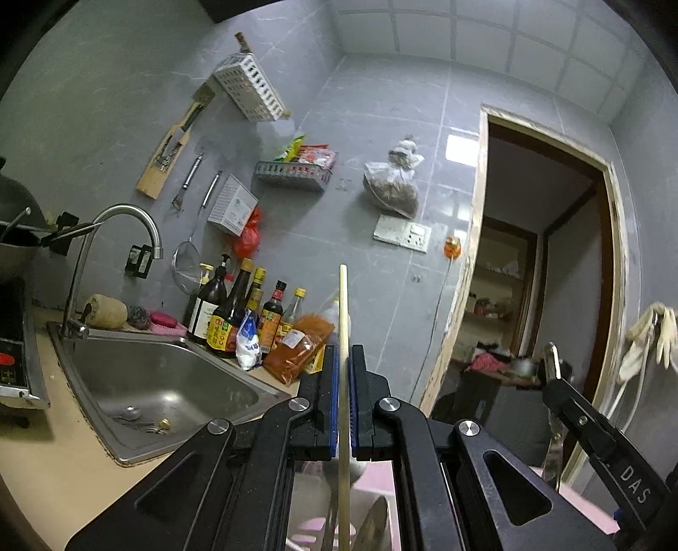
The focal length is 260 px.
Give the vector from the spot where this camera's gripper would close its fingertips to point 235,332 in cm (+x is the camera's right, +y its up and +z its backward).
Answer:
(-26.2, -8.0, -47.7)

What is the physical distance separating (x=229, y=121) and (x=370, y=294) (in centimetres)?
69.1

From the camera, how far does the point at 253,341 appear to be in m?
0.64

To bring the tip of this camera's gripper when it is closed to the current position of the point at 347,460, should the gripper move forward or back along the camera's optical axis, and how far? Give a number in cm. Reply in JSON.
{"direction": "back", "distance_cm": 3.7}

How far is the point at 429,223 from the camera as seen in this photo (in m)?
0.77

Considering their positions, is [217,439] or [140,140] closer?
[217,439]

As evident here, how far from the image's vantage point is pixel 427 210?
77.4 centimetres

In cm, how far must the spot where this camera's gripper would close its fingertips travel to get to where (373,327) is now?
62.7

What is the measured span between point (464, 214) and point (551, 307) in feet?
4.20

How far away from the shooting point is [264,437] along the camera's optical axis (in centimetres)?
6.2

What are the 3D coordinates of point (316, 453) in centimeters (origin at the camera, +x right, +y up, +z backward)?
(-0.7, -4.9, -6.5)

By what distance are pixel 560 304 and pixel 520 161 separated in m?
0.99

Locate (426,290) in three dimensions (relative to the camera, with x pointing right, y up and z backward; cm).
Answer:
(25.0, -1.4, -73.2)

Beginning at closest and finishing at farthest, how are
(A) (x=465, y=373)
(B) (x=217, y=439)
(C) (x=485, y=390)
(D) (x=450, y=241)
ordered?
(B) (x=217, y=439) → (D) (x=450, y=241) → (C) (x=485, y=390) → (A) (x=465, y=373)

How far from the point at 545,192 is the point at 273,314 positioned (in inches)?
79.95

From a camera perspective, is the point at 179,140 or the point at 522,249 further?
the point at 522,249

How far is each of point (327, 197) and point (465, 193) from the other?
0.47 metres

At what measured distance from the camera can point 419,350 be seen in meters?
0.71

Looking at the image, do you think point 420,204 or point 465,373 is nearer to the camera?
point 420,204

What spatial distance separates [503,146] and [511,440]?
5.601 ft

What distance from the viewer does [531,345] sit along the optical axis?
1.50 metres

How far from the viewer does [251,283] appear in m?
0.81

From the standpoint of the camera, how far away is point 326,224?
0.84m

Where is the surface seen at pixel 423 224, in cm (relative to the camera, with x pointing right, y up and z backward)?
(26.0, 19.3, -76.9)

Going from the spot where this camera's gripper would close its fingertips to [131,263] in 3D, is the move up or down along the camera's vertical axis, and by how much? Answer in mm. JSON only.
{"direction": "up", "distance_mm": 90}

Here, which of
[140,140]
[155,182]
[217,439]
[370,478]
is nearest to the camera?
[217,439]

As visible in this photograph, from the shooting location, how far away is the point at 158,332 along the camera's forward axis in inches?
21.15
